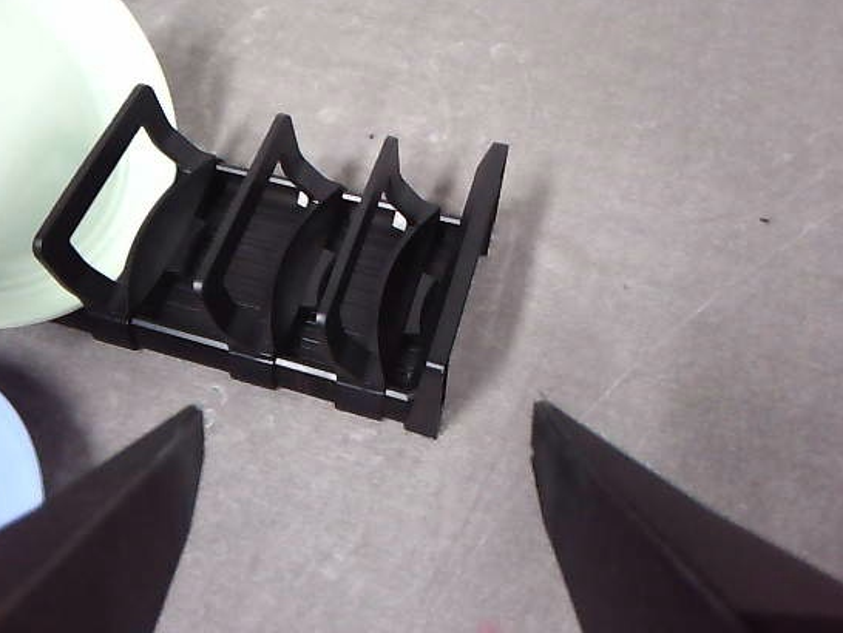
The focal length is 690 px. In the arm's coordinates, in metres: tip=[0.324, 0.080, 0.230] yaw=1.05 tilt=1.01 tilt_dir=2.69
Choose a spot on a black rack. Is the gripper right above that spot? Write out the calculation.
Black rack: at (287, 281)
Where the gripper would land: (414, 629)
Error right in the picture ~ -0.057 m
Error up in the picture ~ 0.150 m
Picture right, in the arm's axes = (cos(yaw), sin(yaw)) = (cos(1.05), sin(1.05)) = (0.498, 0.867)
Picture up, in the arm's axes = (-sin(yaw), cos(yaw)) = (-0.867, 0.498)
Move = error right * picture right + error up * picture up = -0.057 * (0.498, 0.867) + 0.150 * (-0.867, 0.498) = (-0.158, 0.025) m
Target = tip + move = (0.324, 0.080) + (-0.158, 0.025) = (0.166, 0.105) m
Distance to move = sqrt((-0.158)**2 + 0.025**2) = 0.160 m
Lined up (within 0.02 m)? 0.160 >= 0.02, so no
